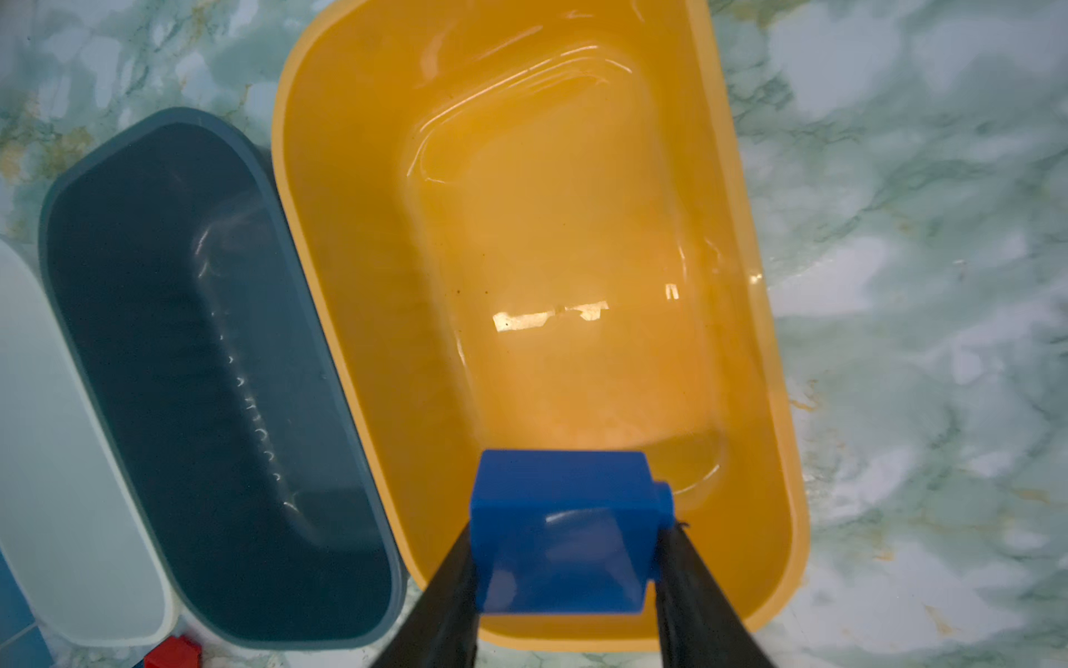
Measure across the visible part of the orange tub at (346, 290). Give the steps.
Physical size ≈ 15.8 cm
Edges: (334, 358), (762, 272)
Size in pixels = sqrt((762 - 334)^2 + (358 - 272)^2) = 437 px
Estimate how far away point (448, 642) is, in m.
0.067
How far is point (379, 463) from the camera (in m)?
0.156
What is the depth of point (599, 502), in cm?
7.6
